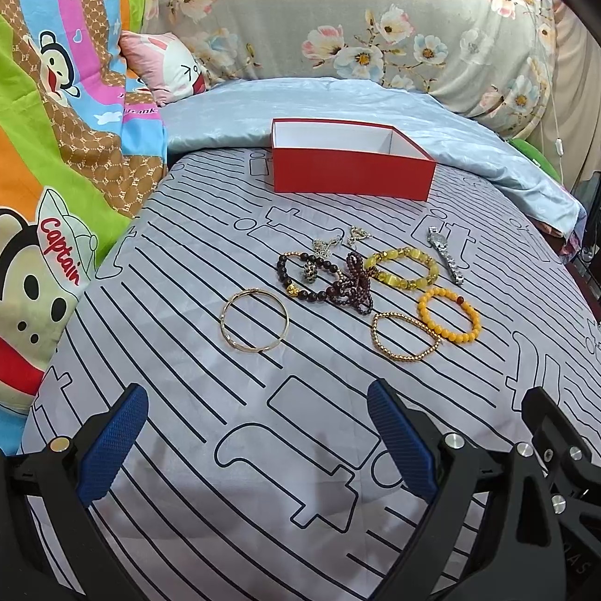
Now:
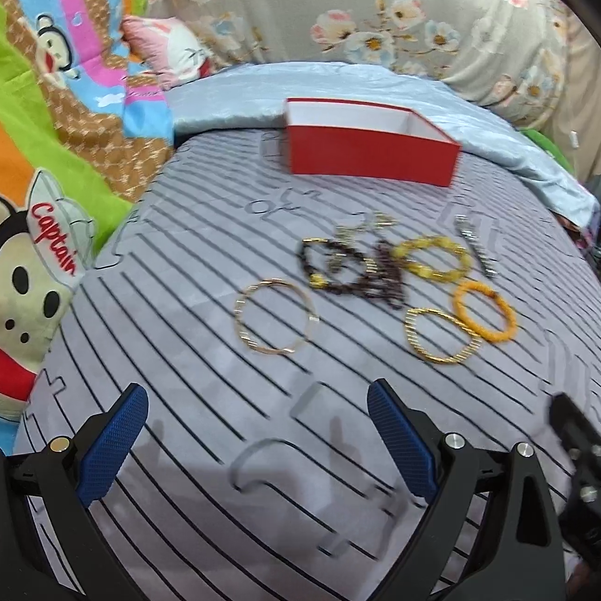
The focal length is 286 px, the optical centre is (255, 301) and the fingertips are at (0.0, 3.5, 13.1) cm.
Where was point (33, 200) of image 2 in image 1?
[42, 216]
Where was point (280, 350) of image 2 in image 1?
[258, 349]
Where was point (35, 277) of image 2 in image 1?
[44, 285]
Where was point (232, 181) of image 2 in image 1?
[221, 199]
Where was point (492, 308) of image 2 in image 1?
[457, 312]
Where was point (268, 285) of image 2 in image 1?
[250, 293]
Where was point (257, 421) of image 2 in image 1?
[237, 408]
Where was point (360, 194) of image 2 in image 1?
[337, 210]
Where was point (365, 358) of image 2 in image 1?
[333, 356]
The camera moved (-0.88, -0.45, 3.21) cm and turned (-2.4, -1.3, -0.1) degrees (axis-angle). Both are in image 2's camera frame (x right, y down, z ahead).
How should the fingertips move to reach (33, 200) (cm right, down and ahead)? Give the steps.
Same point in image 1: (42, 216)
Lens distortion: too large to triangulate
Depth by eye: about 19.1 cm
Right of the camera: about -20.3 cm
Down from the camera: about -9.2 cm
Offset = (right, down, depth) - fingertips = (-20.3, -9.2, 19.1) - (0.0, 3.5, 13.1) = (-20.3, -12.7, 6.0) cm
Between the fingers? no
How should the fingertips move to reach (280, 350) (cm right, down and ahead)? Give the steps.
Same point in image 1: (258, 349)
Lens distortion: small
Without the rotation = (258, 349) rotated by (2.4, 1.3, 0.1) degrees = (264, 337)
Disparity in x = 264 - 280 = -16 px
Pixels from centre = 264 - 255 = 9 px
Depth = (focal length * move right - pixels from centre * move ahead) / disparity = (286 * (-0.88) - 9 * 3.21) / (-16) = (-251.68 - 28.89) / (-16) = -280.57 / (-16) = 17.5 cm
Right of the camera = (x - centre x) * depth / focal length = (280 - 255) * 17.5 / 286 = 1.5 cm
Down from the camera = (y - centre y) * depth / focal length = (350 - 301) * 17.5 / 286 = 3.0 cm
Offset = (right, down, depth) - fingertips = (1.5, 3.0, 17.5) - (0.0, 3.5, 13.1) = (1.5, -0.5, 4.4) cm
Between the fingers? no
